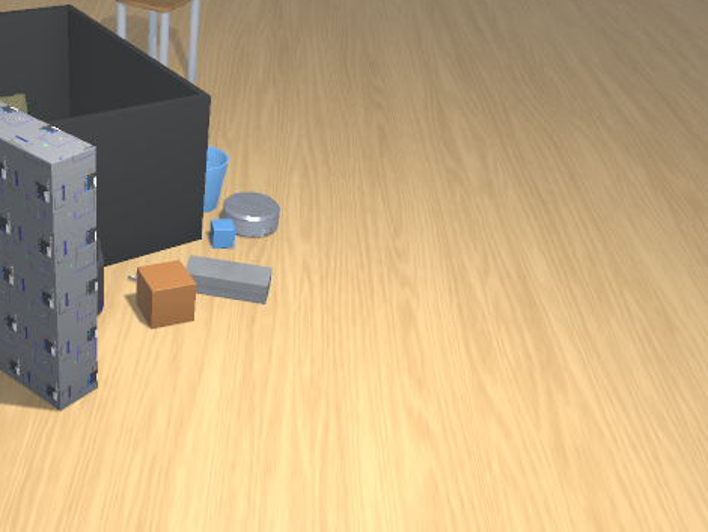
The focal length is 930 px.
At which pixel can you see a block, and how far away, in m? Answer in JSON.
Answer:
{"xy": [166, 294], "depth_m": 1.121}

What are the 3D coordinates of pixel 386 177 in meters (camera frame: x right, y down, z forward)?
(0.053, -0.150, 1.597)

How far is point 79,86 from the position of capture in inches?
58.55

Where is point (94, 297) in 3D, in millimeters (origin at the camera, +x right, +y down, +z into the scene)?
(-274, 33, 960)

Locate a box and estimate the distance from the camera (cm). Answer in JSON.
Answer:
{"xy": [15, 240], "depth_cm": 91.0}

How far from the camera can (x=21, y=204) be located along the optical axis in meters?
0.881

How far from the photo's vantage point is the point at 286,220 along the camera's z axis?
4.659 feet

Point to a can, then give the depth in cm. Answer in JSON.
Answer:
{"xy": [252, 214], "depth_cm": 134.9}

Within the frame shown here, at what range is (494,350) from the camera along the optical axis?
1212 mm

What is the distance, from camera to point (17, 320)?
0.966 metres

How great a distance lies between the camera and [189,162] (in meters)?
1.252

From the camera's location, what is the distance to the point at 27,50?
1.434m

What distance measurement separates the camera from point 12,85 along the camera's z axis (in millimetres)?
1444
